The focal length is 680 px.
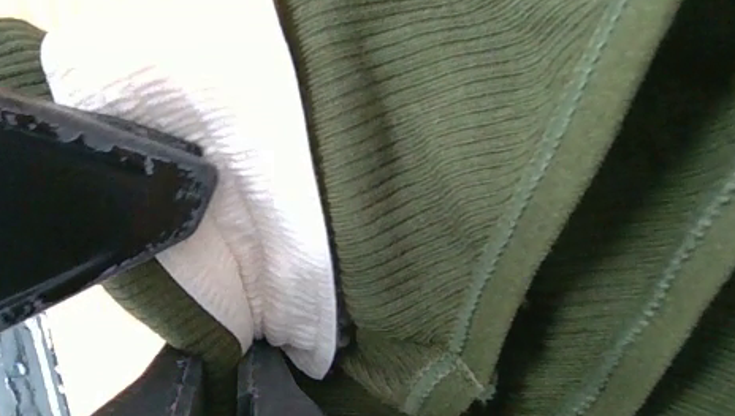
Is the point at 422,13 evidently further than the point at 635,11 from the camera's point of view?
Yes

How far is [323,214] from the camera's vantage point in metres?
0.105

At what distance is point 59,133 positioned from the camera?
88mm

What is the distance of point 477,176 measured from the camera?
0.097m

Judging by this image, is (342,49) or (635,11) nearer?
(635,11)

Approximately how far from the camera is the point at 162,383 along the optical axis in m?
0.103

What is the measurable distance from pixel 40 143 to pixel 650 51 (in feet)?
0.240

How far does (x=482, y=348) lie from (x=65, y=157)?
0.210 feet

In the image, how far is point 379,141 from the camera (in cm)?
10.1

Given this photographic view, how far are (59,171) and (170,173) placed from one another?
0.058 ft

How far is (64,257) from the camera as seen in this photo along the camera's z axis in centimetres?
9.4

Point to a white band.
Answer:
(249,154)

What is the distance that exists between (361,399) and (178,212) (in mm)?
44

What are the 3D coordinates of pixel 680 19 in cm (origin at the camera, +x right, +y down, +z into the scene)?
(3.3, -2.0, 8.2)

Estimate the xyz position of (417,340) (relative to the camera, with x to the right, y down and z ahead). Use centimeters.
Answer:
(0.7, 2.1, 10.7)

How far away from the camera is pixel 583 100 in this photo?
8.1 centimetres

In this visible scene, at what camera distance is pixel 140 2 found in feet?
0.333
